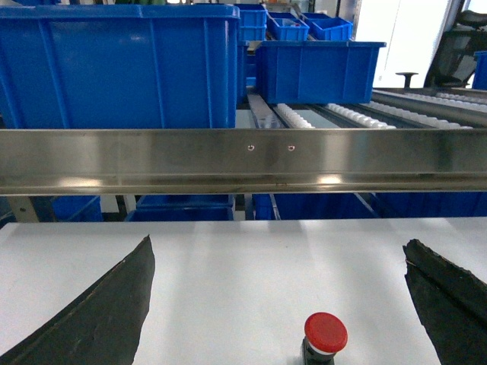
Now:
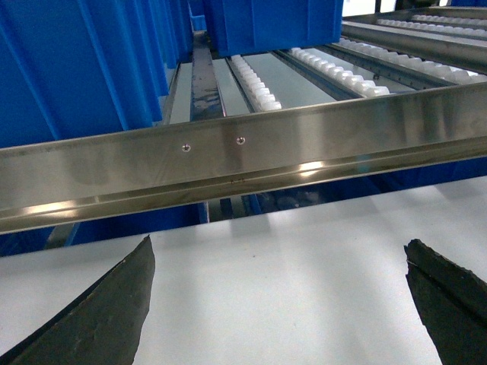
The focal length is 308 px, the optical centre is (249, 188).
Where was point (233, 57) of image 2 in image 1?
[279, 104]
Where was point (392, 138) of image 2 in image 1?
[407, 163]
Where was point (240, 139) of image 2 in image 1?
[291, 147]
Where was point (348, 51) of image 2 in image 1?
[376, 111]
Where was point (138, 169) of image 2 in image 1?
[212, 158]
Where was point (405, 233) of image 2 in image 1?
hidden
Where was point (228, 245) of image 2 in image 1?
[266, 237]
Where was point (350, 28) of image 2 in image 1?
[379, 96]
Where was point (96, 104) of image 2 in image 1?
[196, 107]
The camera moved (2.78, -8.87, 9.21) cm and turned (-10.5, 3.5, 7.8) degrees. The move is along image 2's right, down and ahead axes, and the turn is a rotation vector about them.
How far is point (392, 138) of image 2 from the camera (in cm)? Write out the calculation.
Match in image 1: (407, 163)
Lens distortion: small
With the camera's turn undone = (407, 163) rotated by (10.5, -3.5, -7.8) degrees = (381, 86)
Shift in y = 86 − 138 = -52 px
Pixels from centre = 86 − 188 = -102 px
Depth = (focal length × move down − pixels from centre × move ahead) / shift = (308 × (-8.87) − (-102) × 9.21) / (-52) = (-2731.96 − (-939.42)) / (-52) = -1792.54 / (-52) = 34.5 cm
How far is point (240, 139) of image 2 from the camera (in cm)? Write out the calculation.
Match in image 1: (291, 147)
Lens distortion: small
With the camera's turn undone = (291, 147) rotated by (10.5, -3.5, -7.8) degrees = (263, 84)
Shift in y = 84 − 139 = -55 px
Pixels from centre = 84 − 188 = -104 px
Depth = (focal length × move down − pixels from centre × move ahead) / shift = (308 × (-8.87) − (-104) × 9.21) / (-55) = (-2731.96 − (-957.84)) / (-55) = -1774.12 / (-55) = 32.3 cm
